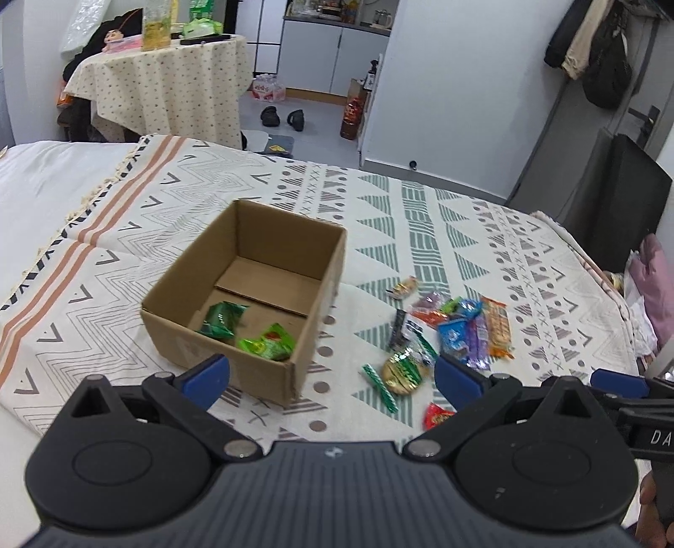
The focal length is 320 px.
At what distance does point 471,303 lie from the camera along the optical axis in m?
0.40

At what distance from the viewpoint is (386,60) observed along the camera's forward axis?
1.26 metres

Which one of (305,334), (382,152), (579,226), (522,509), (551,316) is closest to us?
(522,509)

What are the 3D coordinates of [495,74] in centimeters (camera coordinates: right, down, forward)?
(81.6, -103.4, 116.1)

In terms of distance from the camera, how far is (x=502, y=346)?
39.0cm

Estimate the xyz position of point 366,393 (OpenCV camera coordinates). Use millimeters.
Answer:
(37, 125, 333)

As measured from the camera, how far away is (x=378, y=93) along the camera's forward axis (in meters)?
1.40

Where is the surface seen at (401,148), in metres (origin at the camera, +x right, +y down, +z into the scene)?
(0.377, -0.728, 1.582)

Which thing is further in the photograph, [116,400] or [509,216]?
[509,216]

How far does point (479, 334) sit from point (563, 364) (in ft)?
0.64

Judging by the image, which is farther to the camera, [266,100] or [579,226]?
[266,100]

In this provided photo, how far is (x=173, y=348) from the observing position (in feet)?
0.87

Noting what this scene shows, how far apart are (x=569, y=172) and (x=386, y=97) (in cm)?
99.7

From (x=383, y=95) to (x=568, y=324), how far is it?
1.42 m

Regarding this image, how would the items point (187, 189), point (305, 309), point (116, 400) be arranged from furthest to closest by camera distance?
point (187, 189) > point (305, 309) > point (116, 400)

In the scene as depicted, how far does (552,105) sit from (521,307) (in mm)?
1477

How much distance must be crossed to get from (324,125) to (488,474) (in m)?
2.27

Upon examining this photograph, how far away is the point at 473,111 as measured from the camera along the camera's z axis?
1341mm

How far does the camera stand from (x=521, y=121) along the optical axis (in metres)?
1.30

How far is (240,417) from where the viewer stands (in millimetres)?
288

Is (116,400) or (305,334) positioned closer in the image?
(116,400)

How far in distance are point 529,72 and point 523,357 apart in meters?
1.53

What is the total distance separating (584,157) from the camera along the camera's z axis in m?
0.99
